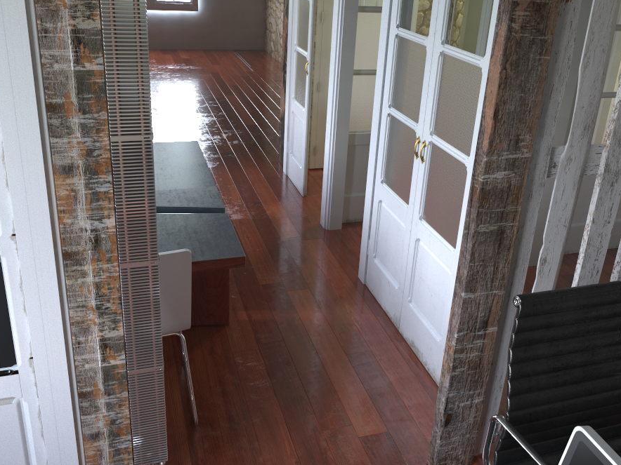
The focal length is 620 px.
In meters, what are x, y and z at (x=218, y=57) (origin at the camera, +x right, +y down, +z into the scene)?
(-1.58, -2.98, 10.46)

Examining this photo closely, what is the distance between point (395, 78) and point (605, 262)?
2248 millimetres

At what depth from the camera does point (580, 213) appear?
4382 mm

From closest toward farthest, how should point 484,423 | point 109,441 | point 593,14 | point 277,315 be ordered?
point 593,14, point 109,441, point 484,423, point 277,315

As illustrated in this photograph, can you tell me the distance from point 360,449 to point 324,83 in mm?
3523

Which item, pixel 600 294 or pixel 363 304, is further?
pixel 363 304

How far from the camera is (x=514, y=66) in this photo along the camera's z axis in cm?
190

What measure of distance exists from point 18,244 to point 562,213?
6.02ft

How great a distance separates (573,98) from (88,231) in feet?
10.6

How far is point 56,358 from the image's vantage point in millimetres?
2007

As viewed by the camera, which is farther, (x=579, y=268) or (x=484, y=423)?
(x=484, y=423)

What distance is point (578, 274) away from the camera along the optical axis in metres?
2.45

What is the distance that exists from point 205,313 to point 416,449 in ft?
4.42

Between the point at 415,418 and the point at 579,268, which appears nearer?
the point at 579,268

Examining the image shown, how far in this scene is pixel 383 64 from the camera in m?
3.37

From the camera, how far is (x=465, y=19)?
258 cm

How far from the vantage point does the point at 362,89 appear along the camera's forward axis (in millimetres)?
4355

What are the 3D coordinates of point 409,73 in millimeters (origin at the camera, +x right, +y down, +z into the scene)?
(510, -813, 3126)

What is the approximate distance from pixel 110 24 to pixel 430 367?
90.7 inches

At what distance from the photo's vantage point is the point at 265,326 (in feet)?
11.6

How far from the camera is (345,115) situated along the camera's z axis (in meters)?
4.28

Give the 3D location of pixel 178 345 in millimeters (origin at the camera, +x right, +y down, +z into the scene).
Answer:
(-693, 589, 3341)

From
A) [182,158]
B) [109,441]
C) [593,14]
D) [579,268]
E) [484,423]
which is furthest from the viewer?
[182,158]
